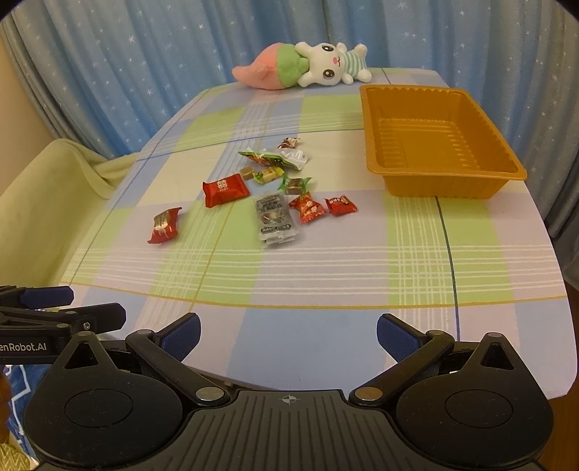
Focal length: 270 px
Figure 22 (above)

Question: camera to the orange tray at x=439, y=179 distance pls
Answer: Roughly 28.1 cm.

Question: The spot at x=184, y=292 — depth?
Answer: I'd estimate 31.8 cm.

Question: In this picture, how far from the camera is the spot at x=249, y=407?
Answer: It's about 5.2 cm away.

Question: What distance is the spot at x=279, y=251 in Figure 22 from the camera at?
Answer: Estimated at 32.6 cm.

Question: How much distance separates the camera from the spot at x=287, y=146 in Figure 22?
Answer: Close to 43.7 cm.

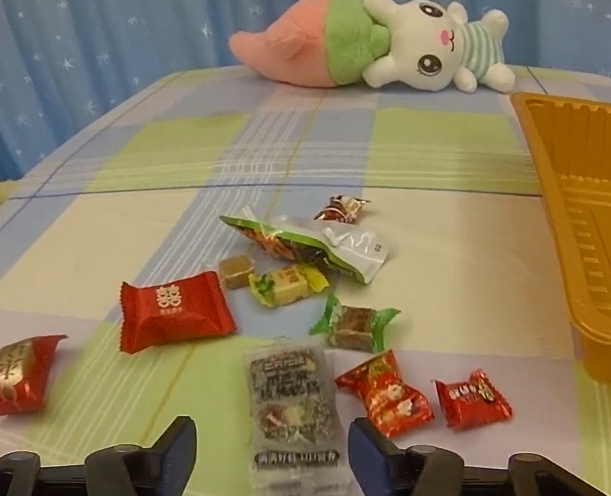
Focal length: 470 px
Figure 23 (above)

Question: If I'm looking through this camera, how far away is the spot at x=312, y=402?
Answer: Maybe 20.7 cm.

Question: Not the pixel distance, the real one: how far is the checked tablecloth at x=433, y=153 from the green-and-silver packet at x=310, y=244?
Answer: About 19.5 cm, straight-line.

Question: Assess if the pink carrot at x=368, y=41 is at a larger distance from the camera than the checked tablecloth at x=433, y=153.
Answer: yep

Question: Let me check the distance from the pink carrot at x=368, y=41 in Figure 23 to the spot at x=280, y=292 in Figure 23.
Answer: I get 39.1 cm.

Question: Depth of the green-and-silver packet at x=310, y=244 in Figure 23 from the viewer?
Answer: I'd say 29.9 cm.

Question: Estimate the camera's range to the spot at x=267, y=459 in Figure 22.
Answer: About 3.8 cm from the camera.

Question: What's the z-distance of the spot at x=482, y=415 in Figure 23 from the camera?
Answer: Close to 20.2 cm.

